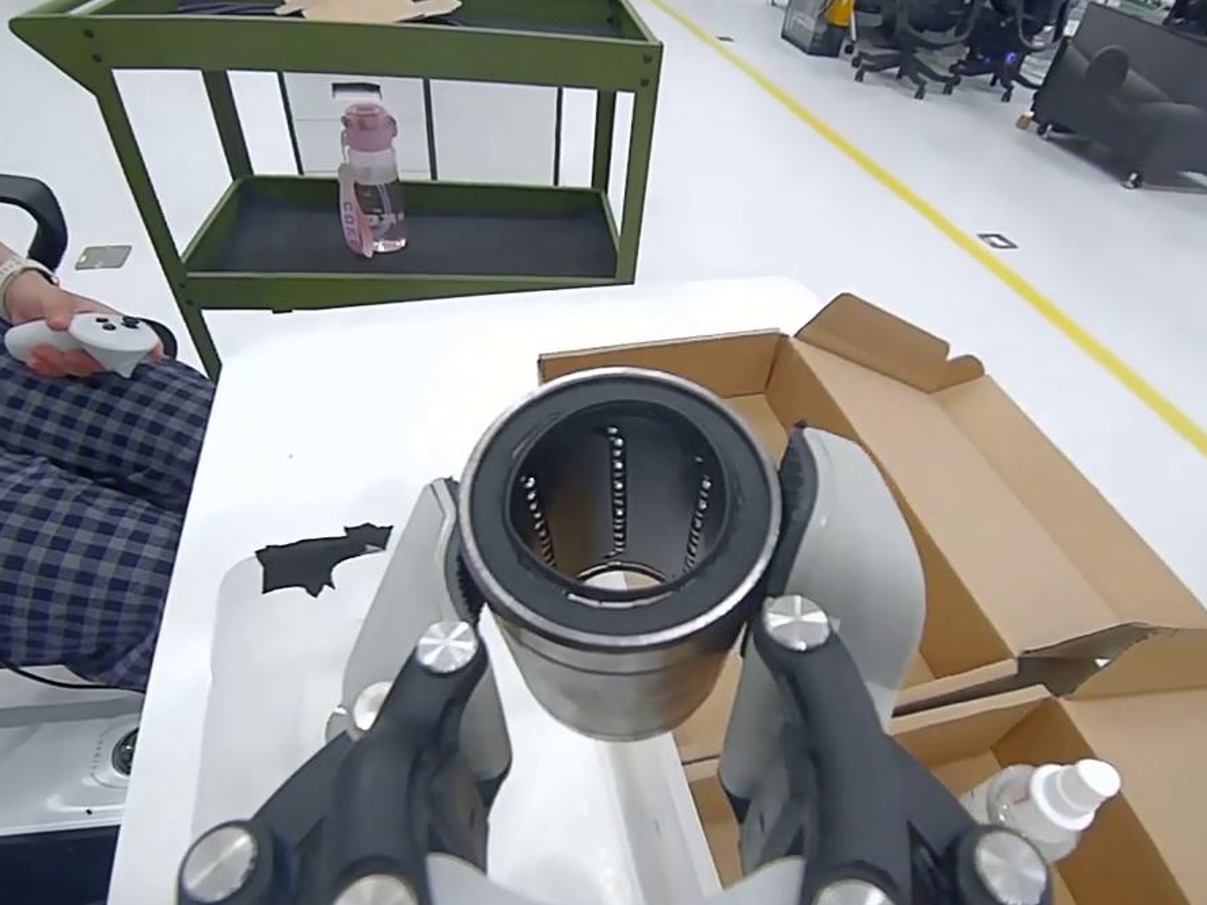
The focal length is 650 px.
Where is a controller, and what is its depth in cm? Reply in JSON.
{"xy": [120, 341], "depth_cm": 55.7}
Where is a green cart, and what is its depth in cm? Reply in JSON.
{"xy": [270, 246], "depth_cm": 103.6}
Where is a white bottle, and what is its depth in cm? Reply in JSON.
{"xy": [1050, 803], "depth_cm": 24.9}
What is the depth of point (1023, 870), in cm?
6.6
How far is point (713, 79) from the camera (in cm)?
331.8
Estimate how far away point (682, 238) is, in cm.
211.0
